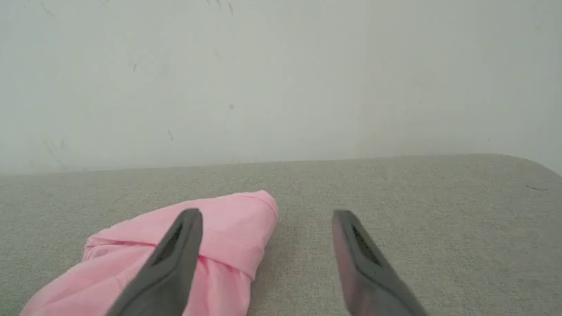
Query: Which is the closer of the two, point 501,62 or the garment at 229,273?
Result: garment at 229,273
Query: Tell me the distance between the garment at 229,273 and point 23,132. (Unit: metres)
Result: 0.643
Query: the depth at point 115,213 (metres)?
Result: 0.374
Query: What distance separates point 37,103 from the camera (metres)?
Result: 0.627
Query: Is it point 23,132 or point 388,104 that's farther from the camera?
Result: point 23,132
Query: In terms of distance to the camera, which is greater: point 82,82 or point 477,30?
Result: point 82,82
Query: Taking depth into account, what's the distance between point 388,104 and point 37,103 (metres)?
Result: 0.625
